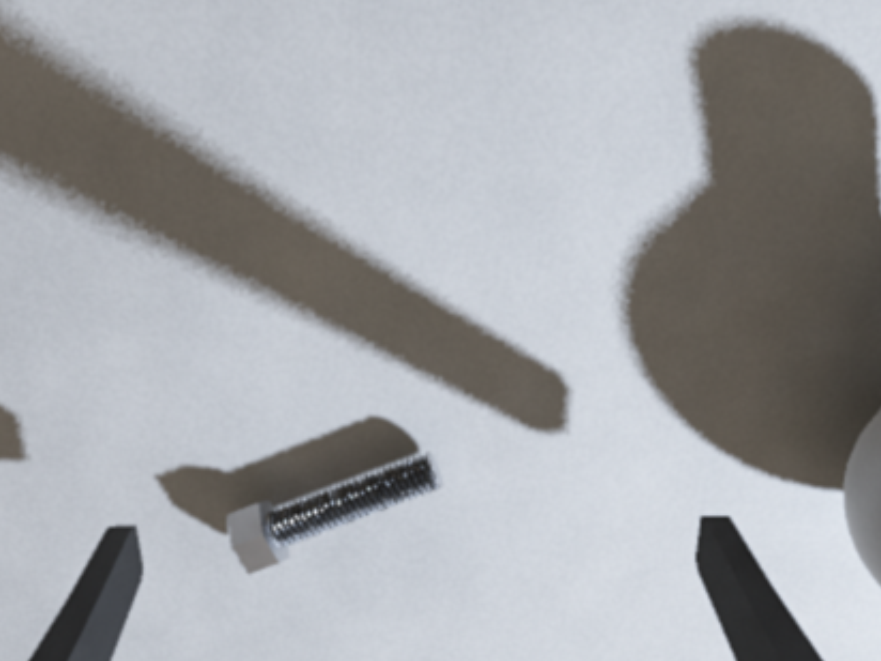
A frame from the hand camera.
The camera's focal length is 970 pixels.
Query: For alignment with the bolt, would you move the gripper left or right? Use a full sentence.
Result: To line up with the bolt, the gripper must shift left.
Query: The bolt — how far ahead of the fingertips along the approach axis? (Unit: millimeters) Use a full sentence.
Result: Projected onto the approach axis, the distance from the fingertips to the bolt comes to 8 millimeters.
